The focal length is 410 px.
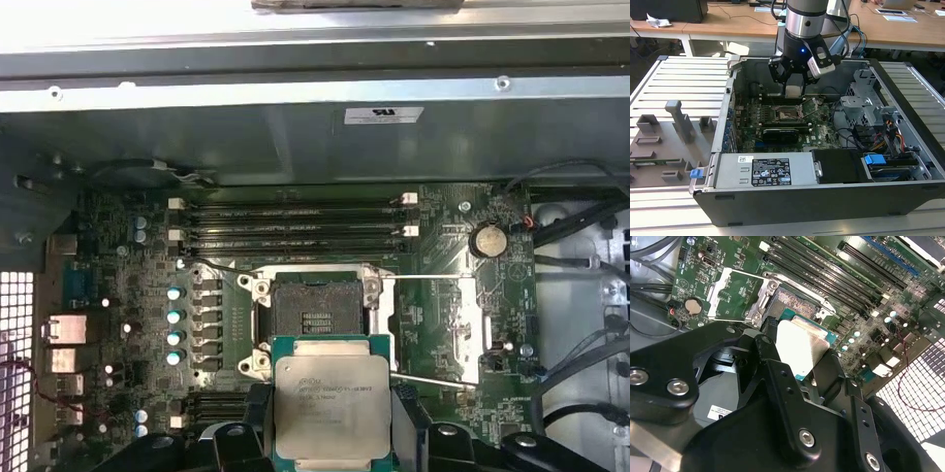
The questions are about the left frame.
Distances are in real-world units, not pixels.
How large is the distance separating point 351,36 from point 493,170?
0.523ft

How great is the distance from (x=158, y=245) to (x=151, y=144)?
9.1 centimetres

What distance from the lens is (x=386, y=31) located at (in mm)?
129

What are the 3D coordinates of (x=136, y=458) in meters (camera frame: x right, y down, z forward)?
(-0.042, 0.053, 0.095)

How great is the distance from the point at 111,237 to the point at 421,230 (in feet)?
0.68

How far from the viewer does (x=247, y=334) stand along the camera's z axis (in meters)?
0.27

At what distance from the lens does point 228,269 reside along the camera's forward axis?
26.8 centimetres

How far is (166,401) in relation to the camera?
260mm

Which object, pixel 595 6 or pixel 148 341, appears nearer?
pixel 595 6

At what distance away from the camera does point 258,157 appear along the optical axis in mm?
214

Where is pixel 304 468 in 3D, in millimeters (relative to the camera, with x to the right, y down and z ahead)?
(-4, 87, 150)

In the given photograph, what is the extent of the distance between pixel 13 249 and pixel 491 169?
26.8 centimetres

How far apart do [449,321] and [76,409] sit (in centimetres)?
23.9

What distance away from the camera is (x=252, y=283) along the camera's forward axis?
265 mm

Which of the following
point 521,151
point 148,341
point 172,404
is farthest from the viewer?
point 148,341

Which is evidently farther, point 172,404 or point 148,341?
point 148,341

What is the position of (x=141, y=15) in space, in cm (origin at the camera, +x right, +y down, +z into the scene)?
(-5.6, -7.1, 13.1)

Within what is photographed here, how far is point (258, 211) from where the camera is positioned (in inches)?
10.70

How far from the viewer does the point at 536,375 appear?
258 mm

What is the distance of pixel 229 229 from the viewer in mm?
270

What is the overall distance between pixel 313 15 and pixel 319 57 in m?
0.02

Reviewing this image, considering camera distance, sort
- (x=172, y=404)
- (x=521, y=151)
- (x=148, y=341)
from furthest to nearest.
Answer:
(x=148, y=341) > (x=172, y=404) > (x=521, y=151)
